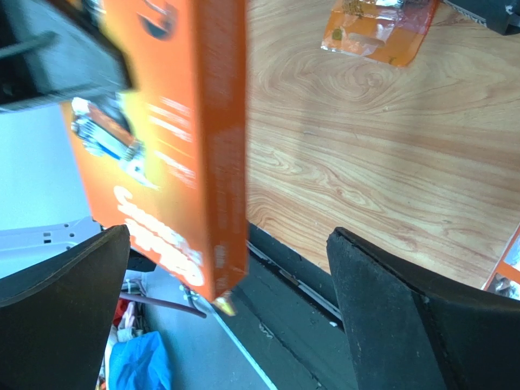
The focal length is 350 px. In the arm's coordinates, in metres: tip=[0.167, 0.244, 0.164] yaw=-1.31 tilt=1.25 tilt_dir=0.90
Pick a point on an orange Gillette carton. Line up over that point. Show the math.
Orange Gillette carton: pixel (158, 138)
Where the gripper would land: (225, 233)
Gap right in the image ~ 0.001 m
Gap up in the image ~ 0.038 m
Image right, in the arm's axes = (cos(yaw), sin(yaw)) = (cos(-1.31), sin(-1.31)) = (0.258, -0.966)
Image up, in the arm's axes = (-sin(yaw), cos(yaw)) = (0.966, 0.258)
Move = gap right * image right + gap up * image up = 0.001 * (0.258, -0.966) + 0.038 * (0.966, 0.258) = (0.037, 0.009) m
Target = tip + move = (0.167, 0.244) + (0.037, 0.009) = (0.204, 0.253) m
Distance to move = sqrt(0.037**2 + 0.009**2) = 0.038 m
Lined up before moving (within 0.02 m)? 0.038 >= 0.02, so no
